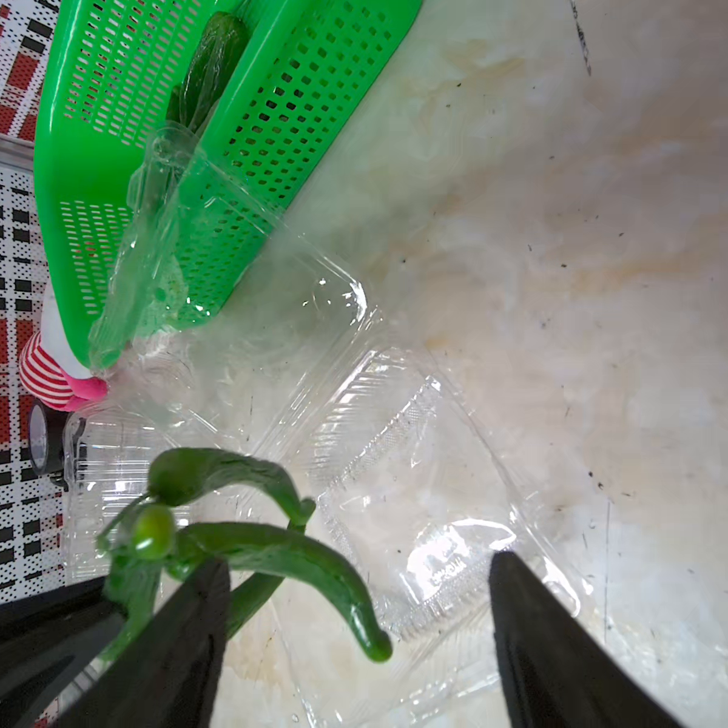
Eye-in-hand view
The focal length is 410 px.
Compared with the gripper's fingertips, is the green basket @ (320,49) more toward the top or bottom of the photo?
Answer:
Top.
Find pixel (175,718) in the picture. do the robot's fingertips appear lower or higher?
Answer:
Higher.
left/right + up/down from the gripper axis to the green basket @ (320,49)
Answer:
Left by 0.018 meters, then up by 0.127 meters.
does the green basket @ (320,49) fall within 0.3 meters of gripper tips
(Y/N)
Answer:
Y.
